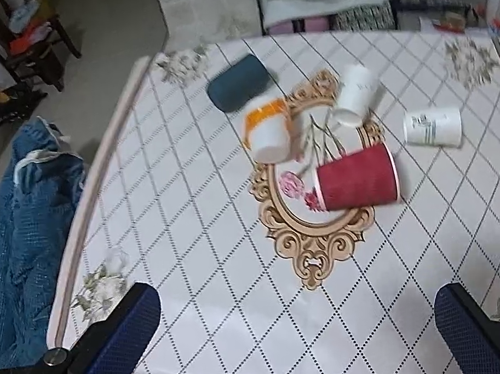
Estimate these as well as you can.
If the image were wrongly displayed as its mirror image, which way would one look from the plain white cup located at x=358, y=90 to find the orange-and-white cup located at x=266, y=115, left or right? Answer: right
From the camera's angle, does the orange-and-white cup located at x=266, y=115 head right if it's pushed away from the plain white cup located at x=358, y=90? Answer: no
